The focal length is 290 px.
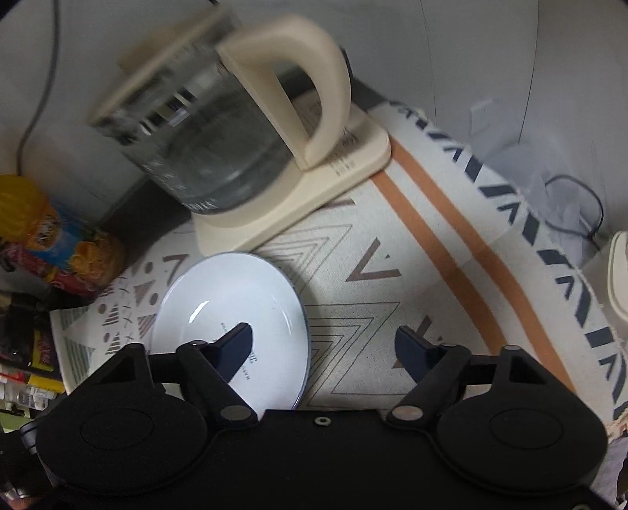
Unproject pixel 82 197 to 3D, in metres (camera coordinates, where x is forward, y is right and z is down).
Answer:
(0.316, -0.354, -0.091)

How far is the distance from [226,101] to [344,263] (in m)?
0.159

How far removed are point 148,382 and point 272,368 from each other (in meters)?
0.176

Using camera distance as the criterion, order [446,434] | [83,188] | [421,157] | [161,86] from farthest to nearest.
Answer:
[83,188] > [421,157] > [161,86] > [446,434]

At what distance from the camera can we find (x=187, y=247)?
314 millimetres

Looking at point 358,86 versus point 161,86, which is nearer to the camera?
point 161,86

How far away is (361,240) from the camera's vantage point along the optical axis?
250mm

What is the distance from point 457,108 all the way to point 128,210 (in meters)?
0.649

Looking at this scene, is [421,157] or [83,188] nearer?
[421,157]

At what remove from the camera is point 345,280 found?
0.784 feet

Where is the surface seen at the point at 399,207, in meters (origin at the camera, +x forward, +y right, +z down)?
(0.250, 0.069, -0.045)

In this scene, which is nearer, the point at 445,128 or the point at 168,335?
the point at 168,335

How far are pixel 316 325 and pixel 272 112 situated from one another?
6.71 inches

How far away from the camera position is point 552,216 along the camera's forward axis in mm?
615

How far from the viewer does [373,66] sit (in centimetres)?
37.5

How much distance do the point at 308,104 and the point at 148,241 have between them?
0.274 meters

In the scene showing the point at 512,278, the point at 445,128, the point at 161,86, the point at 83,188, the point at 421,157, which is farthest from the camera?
the point at 445,128

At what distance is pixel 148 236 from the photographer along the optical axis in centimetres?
35.1

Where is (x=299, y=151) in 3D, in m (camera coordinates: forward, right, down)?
(0.240, -0.019, -0.093)

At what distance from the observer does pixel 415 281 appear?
22.0cm

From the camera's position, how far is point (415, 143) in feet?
0.879

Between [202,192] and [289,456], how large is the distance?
0.702 ft

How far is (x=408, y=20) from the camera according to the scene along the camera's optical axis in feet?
1.050
